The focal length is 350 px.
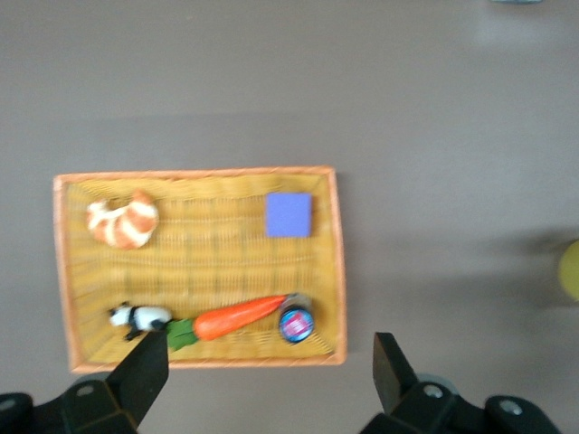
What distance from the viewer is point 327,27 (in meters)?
0.55

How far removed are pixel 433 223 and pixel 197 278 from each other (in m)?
0.39

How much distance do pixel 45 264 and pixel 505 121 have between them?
2.516 feet

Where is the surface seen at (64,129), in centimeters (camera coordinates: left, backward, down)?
(35.7, -54.5, -14.3)

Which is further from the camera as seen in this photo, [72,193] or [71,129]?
[71,129]

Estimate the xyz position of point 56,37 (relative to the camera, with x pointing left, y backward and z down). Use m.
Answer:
(0.366, -0.540, -0.285)

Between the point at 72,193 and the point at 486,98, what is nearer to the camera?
the point at 72,193

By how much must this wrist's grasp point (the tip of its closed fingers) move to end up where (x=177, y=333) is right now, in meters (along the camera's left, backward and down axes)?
(0.159, -0.351, 0.103)

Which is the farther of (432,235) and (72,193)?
(432,235)

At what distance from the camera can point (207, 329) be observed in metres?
0.52

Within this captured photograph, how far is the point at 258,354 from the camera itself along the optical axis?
516 millimetres

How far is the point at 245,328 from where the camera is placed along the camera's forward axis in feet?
1.80

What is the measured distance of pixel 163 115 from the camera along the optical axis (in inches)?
21.53

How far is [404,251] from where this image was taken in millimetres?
560

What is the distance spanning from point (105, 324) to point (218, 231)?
0.22 meters

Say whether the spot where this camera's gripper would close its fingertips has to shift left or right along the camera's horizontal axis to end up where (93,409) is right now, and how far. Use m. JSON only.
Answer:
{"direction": "left", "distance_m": 0.044}

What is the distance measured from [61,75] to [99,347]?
0.42 m

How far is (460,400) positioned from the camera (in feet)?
0.35

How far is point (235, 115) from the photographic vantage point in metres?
0.55

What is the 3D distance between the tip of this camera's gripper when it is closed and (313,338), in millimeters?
387

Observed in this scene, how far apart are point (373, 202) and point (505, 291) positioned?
0.26 m

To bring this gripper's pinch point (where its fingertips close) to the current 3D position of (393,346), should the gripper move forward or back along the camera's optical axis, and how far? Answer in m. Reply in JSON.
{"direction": "back", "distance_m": 0.030}

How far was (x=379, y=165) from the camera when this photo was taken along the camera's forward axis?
55.5 centimetres

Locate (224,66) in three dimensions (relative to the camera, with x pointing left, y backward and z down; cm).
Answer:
(10.6, -54.6, -24.2)

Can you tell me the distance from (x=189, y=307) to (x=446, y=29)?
600 mm
